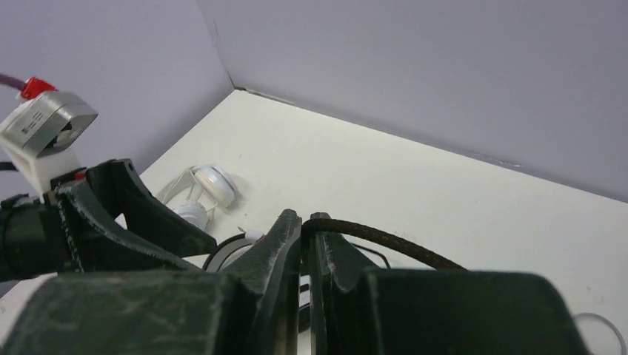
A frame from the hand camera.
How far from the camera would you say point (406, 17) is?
19.0 in.
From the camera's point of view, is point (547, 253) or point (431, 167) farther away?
Point (431, 167) is the more distant one.
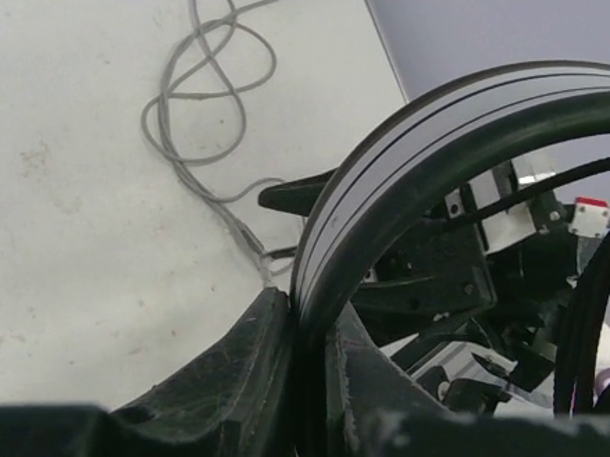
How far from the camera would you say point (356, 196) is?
4.6 in.
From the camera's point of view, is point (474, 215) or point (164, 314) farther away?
Point (164, 314) is the more distant one.
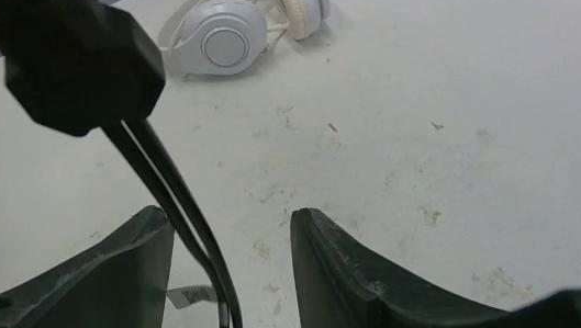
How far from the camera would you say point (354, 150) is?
17.1 in.
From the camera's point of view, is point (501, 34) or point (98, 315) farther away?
Point (501, 34) is the more distant one.
